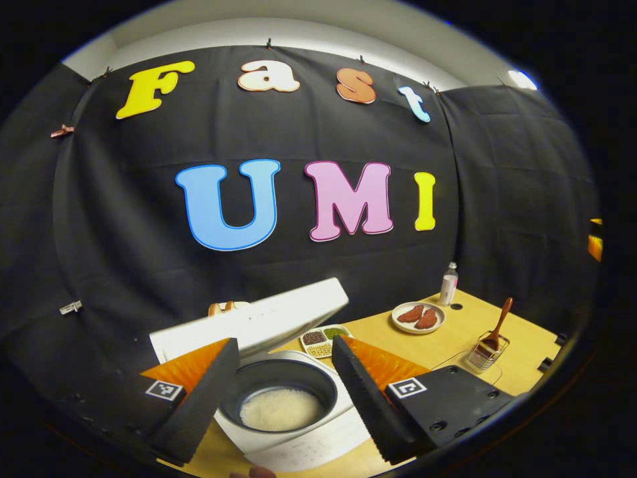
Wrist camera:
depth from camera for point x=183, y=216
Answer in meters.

Looks like 0.536 m.

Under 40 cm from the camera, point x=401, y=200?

No

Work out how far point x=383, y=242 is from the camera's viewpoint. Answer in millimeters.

Its depth is about 799 mm.

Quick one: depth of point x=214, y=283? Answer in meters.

Around 0.596 m.

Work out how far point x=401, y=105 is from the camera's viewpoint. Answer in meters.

That's 0.796 m.

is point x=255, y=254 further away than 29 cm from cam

Yes

